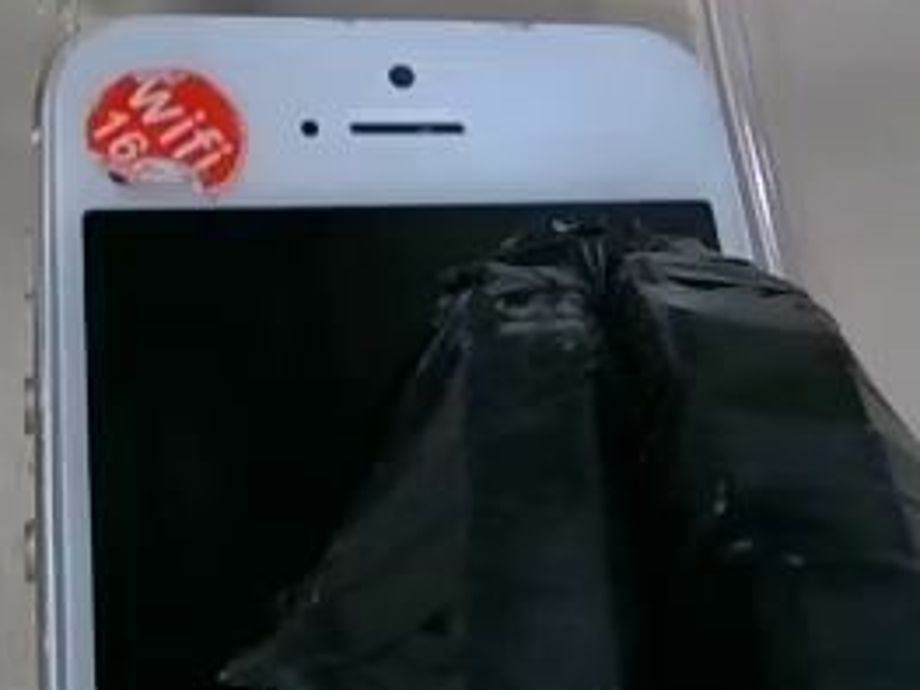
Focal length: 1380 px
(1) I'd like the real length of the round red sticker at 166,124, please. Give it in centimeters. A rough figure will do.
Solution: 1 cm
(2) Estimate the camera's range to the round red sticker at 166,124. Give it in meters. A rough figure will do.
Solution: 0.10 m
